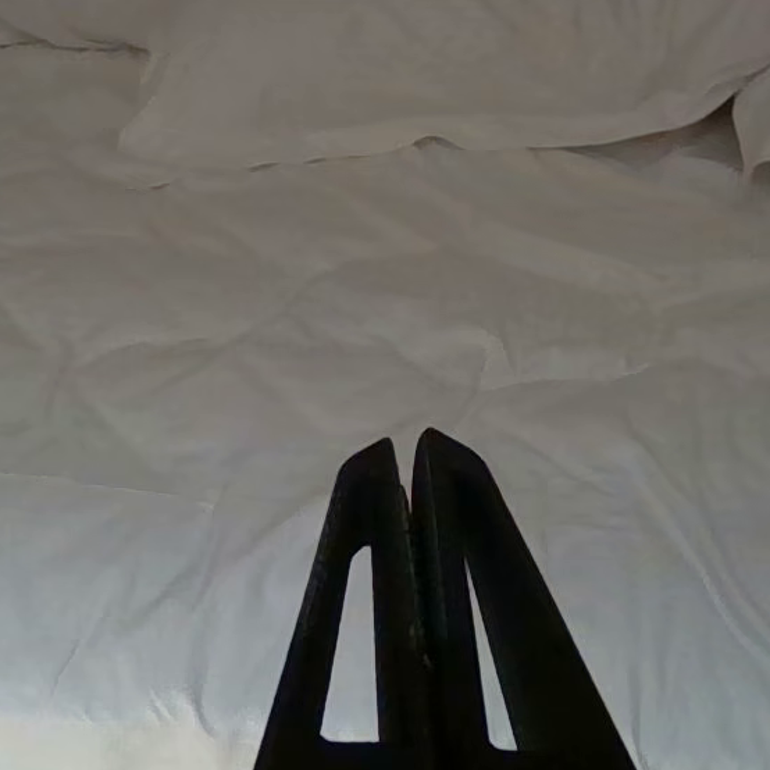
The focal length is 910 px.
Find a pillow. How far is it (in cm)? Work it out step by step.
Position in the image: (291, 75)
Edge pixels: (145, 81), (745, 81)
Span in the image = 745 - 145 = 600 px
Actual span ≈ 60.1 cm
Depth = focal length · actual span / span in the image = 910 · 60.1 / 600 = 91.2 cm
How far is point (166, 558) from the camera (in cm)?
53.9
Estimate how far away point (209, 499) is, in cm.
56.9
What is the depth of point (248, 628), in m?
0.506
